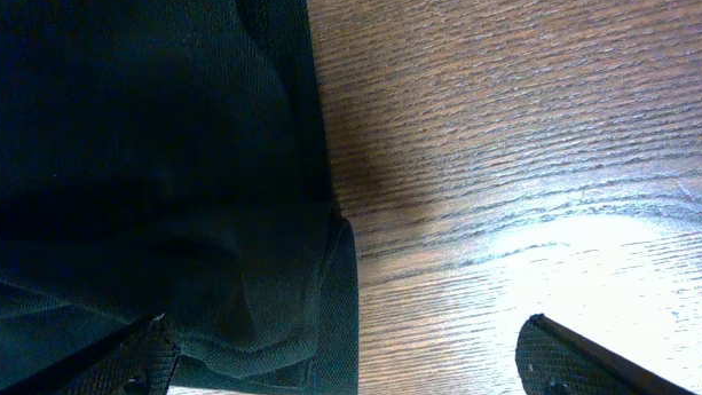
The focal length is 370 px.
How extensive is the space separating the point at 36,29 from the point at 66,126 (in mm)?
31

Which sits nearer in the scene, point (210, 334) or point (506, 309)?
point (210, 334)

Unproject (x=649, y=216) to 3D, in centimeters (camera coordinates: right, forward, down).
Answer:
(10.1, 12.5, 0.7)

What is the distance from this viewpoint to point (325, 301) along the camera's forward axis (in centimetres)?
12.0

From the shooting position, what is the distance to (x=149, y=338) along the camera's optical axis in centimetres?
8.4

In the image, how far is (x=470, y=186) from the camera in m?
0.127

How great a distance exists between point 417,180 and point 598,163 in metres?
0.059

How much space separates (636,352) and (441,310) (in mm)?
73

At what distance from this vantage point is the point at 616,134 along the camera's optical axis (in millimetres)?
120

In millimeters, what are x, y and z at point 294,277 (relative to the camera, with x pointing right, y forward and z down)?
(-17, 114, 25)

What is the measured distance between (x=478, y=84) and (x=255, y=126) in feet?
0.241

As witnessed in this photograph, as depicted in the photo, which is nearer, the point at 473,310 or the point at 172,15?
the point at 172,15

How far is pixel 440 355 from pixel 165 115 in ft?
0.435

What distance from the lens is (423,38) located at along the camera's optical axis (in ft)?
0.384

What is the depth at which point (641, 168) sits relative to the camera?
0.400 ft

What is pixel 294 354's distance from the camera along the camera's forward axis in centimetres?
11.8

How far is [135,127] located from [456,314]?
5.21 inches

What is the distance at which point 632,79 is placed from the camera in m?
0.116

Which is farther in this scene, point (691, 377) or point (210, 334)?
point (691, 377)

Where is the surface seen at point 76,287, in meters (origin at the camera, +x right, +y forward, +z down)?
(-0.090, 0.119, 0.030)

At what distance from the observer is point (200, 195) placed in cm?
12.9
